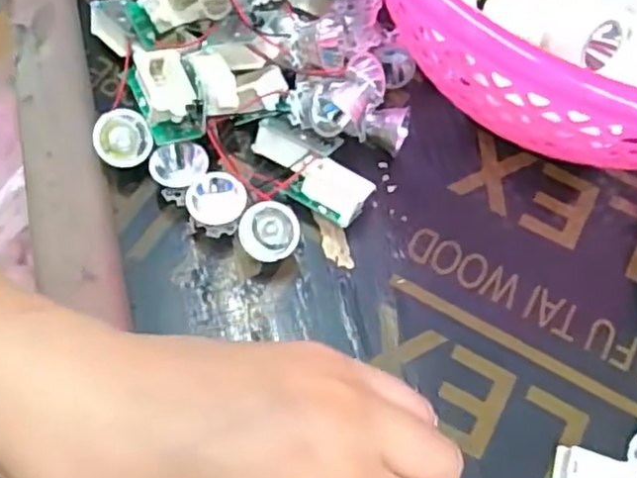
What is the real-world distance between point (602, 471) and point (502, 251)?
9.2cm

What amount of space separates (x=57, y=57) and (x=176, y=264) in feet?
0.380

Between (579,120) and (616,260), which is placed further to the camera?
(616,260)

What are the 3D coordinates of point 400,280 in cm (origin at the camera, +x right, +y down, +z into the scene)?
(3.3, 1.7, 27.0)

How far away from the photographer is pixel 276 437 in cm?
16.6

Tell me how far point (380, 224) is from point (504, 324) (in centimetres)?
6.5

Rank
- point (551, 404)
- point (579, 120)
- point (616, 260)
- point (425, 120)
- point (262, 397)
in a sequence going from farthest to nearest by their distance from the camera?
point (425, 120) > point (616, 260) > point (551, 404) > point (579, 120) > point (262, 397)

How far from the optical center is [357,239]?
277 mm

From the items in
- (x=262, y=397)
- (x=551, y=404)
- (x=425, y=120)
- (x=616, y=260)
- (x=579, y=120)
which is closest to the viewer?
(x=262, y=397)

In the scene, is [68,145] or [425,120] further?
[425,120]

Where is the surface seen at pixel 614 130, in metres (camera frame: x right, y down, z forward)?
(0.101, -0.037, 0.225)

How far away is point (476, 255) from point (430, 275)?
21mm

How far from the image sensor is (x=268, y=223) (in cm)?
27.0

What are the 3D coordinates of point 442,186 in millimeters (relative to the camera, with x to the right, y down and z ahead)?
(55, -23, 292)

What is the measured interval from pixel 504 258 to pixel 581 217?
0.042 meters

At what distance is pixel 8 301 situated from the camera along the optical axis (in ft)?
0.676

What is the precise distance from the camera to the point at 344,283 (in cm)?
26.9

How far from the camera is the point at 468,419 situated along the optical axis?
0.815ft

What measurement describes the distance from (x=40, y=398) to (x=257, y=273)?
0.109m

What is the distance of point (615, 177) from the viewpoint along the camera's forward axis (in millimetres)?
300

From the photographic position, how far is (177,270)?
26.8cm

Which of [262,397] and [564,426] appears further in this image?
[564,426]

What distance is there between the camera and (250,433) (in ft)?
0.545
